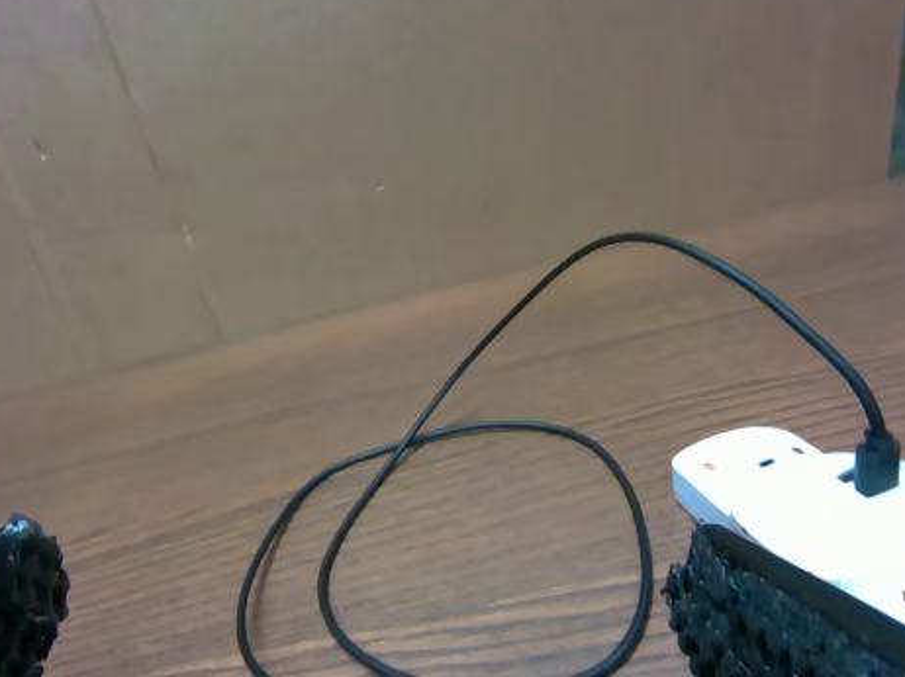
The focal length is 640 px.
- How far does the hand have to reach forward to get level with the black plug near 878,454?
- 0.114 metres
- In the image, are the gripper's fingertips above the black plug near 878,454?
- No
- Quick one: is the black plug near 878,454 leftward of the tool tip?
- No
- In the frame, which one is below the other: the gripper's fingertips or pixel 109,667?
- Pixel 109,667
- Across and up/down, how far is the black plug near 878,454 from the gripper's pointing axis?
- Right 0.177 metres / down 0.065 metres
